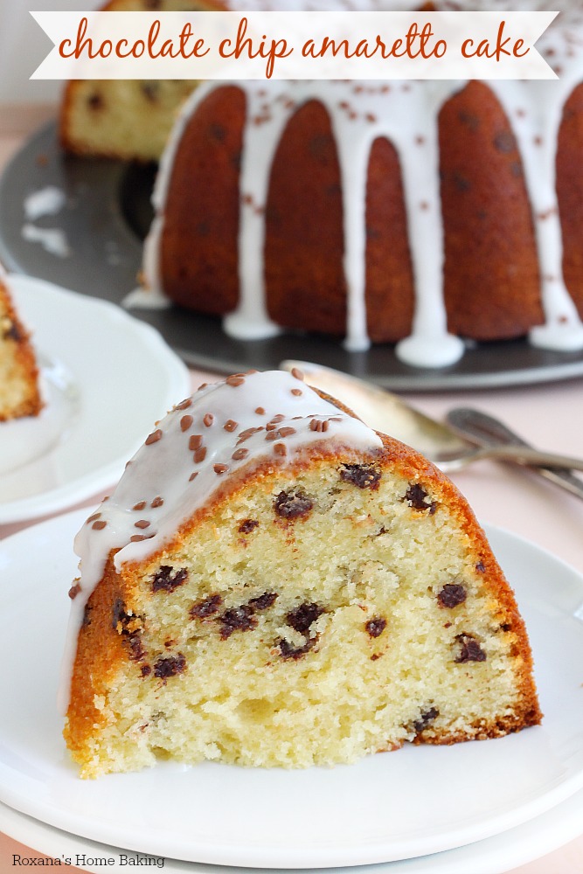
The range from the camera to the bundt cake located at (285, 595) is 13.1 inches.
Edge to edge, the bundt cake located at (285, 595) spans 3.3 inches.
